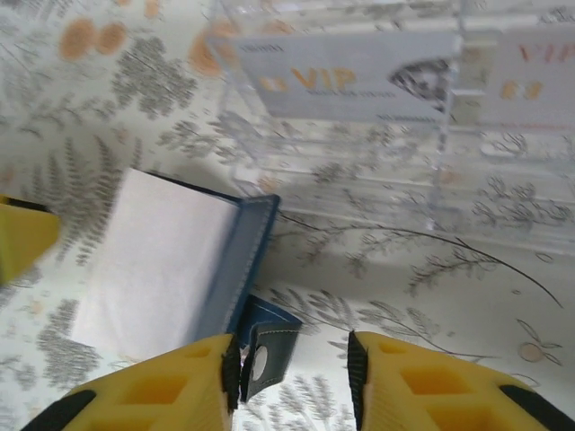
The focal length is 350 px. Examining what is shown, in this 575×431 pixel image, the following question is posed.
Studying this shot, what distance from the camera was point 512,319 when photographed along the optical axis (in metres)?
0.155

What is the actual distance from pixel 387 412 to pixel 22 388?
0.948 feet

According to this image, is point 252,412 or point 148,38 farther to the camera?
point 148,38

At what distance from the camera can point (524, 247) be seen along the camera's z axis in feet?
0.519

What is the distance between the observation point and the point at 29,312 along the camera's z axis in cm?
25.8

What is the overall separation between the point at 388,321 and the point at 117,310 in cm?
13.9

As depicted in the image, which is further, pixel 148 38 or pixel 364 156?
pixel 148 38

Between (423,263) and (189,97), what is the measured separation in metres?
0.186

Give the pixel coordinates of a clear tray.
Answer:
(359, 171)

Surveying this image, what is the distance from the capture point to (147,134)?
0.820 feet

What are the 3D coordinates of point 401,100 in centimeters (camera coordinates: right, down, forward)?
(4.7, -4.8, 14.7)

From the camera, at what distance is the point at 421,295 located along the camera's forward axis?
0.169 meters

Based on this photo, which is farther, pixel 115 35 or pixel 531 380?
pixel 115 35

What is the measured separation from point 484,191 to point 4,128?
38.3cm

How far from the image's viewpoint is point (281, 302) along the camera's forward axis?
193mm

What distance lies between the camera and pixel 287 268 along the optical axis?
195mm

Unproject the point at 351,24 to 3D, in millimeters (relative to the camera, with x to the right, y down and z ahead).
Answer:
(37, -115, 210)

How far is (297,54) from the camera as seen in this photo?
13.8 cm
